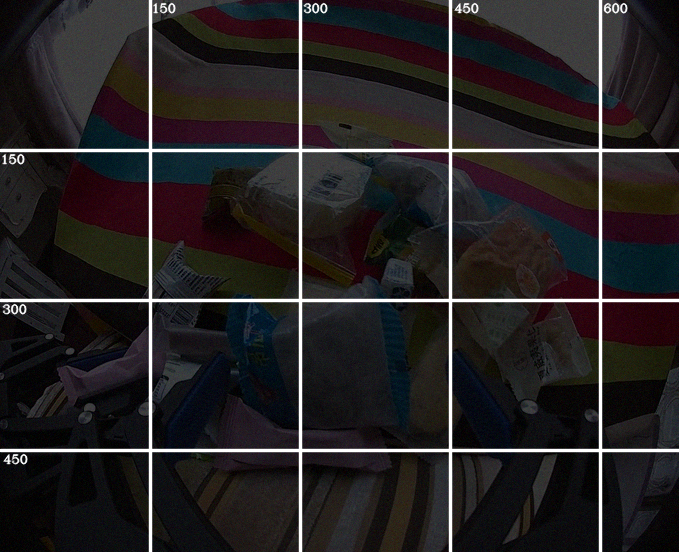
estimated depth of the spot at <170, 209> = 203 millimetres
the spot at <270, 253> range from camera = 182 millimetres
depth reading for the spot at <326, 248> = 153 millimetres
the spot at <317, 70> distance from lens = 289 millimetres
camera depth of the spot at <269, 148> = 235 millimetres
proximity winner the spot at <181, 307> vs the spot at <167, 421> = the spot at <167, 421>
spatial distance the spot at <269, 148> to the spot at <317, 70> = 183 millimetres
